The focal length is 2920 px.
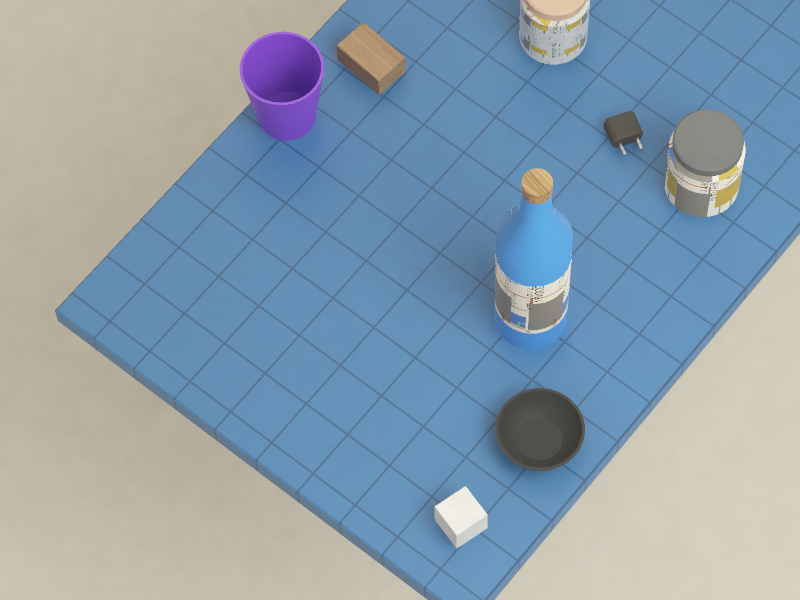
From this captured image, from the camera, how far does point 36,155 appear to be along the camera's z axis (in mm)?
4004

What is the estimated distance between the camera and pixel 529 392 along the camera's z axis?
2.988m

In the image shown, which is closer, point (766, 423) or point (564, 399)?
point (564, 399)

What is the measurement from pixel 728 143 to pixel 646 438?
0.854m

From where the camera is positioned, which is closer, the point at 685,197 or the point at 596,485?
the point at 685,197

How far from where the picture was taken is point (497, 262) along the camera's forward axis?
2.918 metres

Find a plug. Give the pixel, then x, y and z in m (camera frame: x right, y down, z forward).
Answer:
[623,130], at (0.239, -0.181, 3.125)

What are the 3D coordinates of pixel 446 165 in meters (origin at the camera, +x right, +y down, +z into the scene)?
(0.050, -0.145, 3.137)

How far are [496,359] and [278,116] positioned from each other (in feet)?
1.139

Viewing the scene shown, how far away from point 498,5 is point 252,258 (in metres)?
0.407

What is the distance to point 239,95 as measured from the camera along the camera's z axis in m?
4.038

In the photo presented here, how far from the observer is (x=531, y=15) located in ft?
10.216

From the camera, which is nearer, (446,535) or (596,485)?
(446,535)

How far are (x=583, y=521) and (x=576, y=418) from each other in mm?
794

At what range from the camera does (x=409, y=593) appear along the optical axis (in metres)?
3.718

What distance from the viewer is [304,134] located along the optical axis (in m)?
3.154

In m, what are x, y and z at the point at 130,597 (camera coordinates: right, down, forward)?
(-0.344, 0.379, 3.723)

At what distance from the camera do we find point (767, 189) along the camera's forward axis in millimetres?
3116
